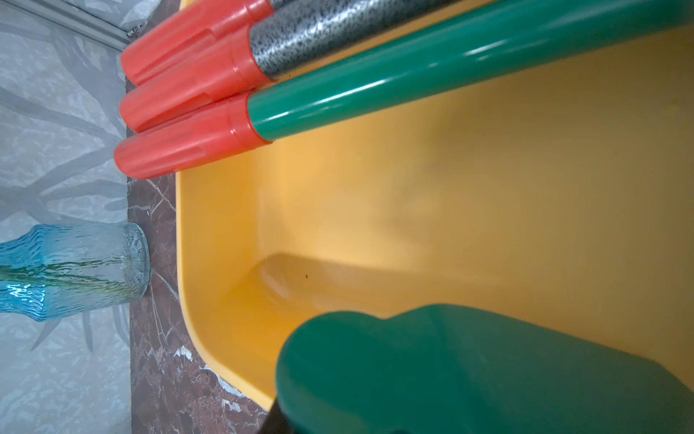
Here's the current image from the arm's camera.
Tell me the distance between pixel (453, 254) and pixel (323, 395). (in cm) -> 10 cm
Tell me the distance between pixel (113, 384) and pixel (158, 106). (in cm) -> 58 cm
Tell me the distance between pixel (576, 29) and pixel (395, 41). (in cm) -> 5 cm
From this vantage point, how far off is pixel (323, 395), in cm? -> It's 7 cm away.
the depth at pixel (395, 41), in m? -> Depth: 0.09 m.
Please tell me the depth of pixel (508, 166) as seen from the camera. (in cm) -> Maybe 12 cm.
